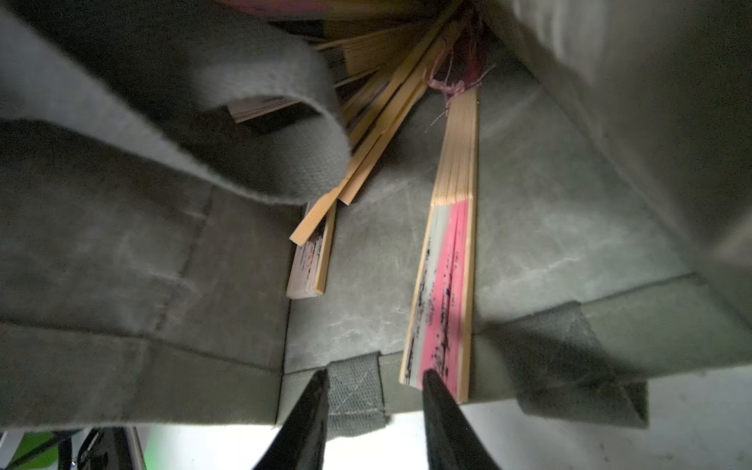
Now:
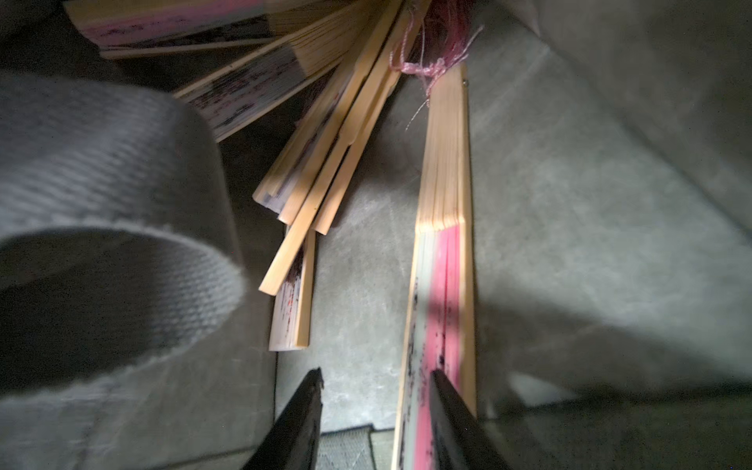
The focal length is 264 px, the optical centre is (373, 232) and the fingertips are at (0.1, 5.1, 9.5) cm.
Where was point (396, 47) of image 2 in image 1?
[429, 66]
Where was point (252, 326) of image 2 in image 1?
[275, 271]
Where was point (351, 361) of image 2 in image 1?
[363, 304]
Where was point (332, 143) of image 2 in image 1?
[368, 129]
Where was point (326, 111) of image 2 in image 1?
[363, 105]
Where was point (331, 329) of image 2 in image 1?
[347, 280]
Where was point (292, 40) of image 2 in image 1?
[344, 44]
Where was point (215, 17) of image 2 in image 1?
[285, 13]
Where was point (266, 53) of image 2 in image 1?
[322, 49]
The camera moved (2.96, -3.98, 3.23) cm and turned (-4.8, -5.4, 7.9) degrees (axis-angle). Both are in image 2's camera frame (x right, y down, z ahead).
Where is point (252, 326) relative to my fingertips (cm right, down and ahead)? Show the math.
Match in image 1: (275, 271)
Lens distortion: small
Without the rotation = (275, 271) rotated by (4.8, 5.4, -7.9) degrees = (308, 259)
Disparity in y = 259 − 326 = -67 px
Pixels from centre = 259 − 232 = 27 px
Depth = (focal length × move down − pixels from centre × move ahead) ÷ disparity = (264 × (-3.98) − 27 × 3.23) ÷ (-67) = (-1050.72 − 87.21) ÷ (-67) = -1137.93 ÷ (-67) = 17.0 cm
Right of the camera ≈ -7.8 cm
Down from the camera ≈ 5.7 cm
Offset = (right, down, depth) − fingertips = (-7.8, 5.7, 17.0) − (0.1, 5.1, 9.5) = (-7.9, 0.6, 7.5) cm
Between the fingers? no
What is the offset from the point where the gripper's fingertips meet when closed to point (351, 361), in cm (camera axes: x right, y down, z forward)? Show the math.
Match in image 1: (363, 304)
Lens distortion: small
Without the rotation = (363, 304) rotated by (4.8, 5.4, -7.9) degrees = (396, 280)
Disparity in y = 280 − 361 = -81 px
Pixels from centre = 280 − 232 = 48 px
Depth = (focal length × move down − pixels from centre × move ahead) ÷ disparity = (264 × (-3.98) − 48 × 3.23) ÷ (-81) = (-1050.72 − 155.04) ÷ (-81) = -1205.76 ÷ (-81) = 14.9 cm
Right of the camera ≈ -1.3 cm
Down from the camera ≈ 6.8 cm
Offset = (right, down, depth) − fingertips = (-1.3, 6.8, 14.9) − (0.1, 5.1, 9.5) = (-1.4, 1.7, 5.4) cm
Between the fingers? no
